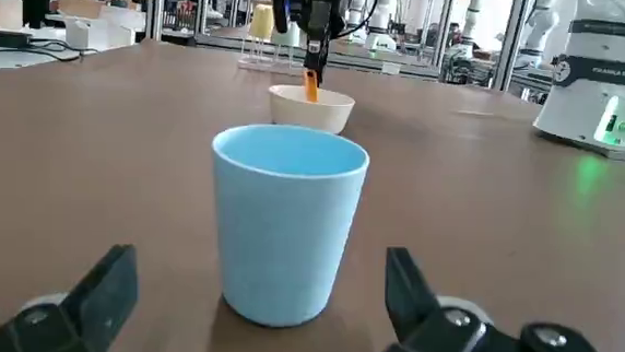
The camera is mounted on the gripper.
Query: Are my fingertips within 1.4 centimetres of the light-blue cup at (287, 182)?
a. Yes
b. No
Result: b
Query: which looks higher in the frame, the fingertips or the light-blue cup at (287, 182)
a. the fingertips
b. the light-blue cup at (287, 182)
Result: b
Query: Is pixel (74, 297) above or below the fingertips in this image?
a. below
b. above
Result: a
